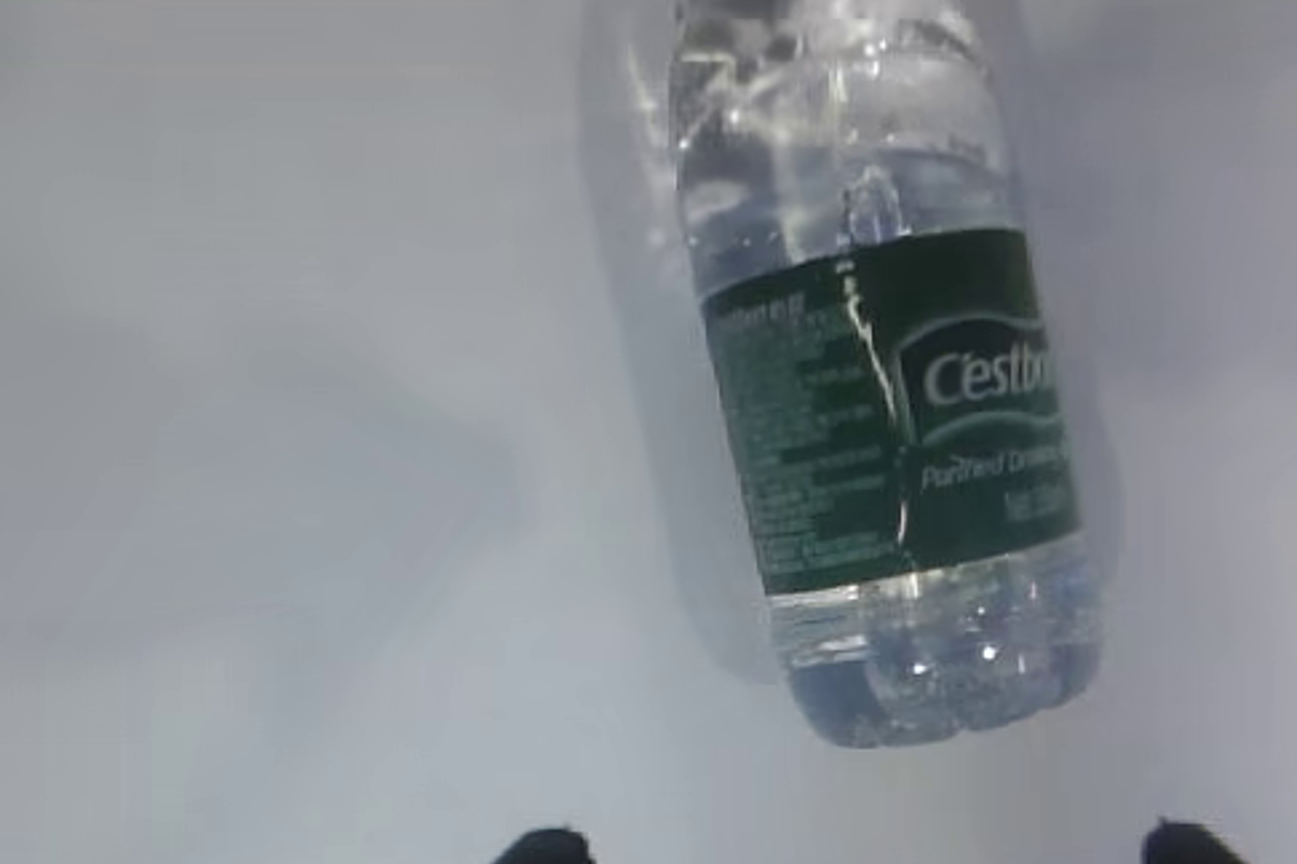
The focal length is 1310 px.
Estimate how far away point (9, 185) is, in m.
0.252
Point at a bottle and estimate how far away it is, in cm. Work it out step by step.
Position in the image: (846, 177)
Edges: (718, 378), (1037, 310)
Size in the image = sqrt((1037 - 718)^2 + (378 - 310)^2) = 326 px
True size: about 5.6 cm
Distance from the camera = focal length * true size / size in the image = 1310 * 5.6 / 326 = 22.5 cm
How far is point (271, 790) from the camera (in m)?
0.265
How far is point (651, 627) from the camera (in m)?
0.268
